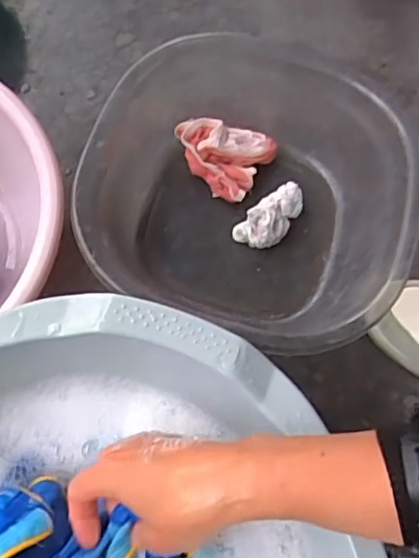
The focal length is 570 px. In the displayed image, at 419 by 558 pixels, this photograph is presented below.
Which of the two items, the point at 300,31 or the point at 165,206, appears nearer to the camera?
the point at 165,206

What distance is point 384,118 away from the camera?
553 mm

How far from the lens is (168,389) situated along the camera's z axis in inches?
17.38

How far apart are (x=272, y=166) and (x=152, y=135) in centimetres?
13.7

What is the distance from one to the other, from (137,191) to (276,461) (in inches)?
14.06

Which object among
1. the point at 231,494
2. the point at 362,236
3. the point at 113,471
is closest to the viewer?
the point at 231,494

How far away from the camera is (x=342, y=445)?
30.3cm

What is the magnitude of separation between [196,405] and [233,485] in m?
0.14

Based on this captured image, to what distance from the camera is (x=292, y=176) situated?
0.61 meters

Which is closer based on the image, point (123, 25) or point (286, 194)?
point (286, 194)

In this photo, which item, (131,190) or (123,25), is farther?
(123,25)

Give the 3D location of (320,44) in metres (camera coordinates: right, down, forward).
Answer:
(0.136, -0.290, 0.707)

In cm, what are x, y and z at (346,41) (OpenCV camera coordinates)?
(17.0, -29.6, 71.4)

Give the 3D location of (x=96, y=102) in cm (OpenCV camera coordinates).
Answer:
(-12.9, -20.0, 63.8)

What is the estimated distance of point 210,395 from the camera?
434mm

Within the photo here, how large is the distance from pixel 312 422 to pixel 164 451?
0.10m

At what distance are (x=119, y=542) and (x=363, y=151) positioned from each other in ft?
1.44

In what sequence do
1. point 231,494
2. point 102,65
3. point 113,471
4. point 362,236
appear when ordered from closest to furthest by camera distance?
point 231,494
point 113,471
point 362,236
point 102,65

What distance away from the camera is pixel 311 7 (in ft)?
2.40

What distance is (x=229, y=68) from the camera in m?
0.59

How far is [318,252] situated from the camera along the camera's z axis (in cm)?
60.2

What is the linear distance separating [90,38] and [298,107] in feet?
0.85

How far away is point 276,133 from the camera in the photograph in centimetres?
65.6
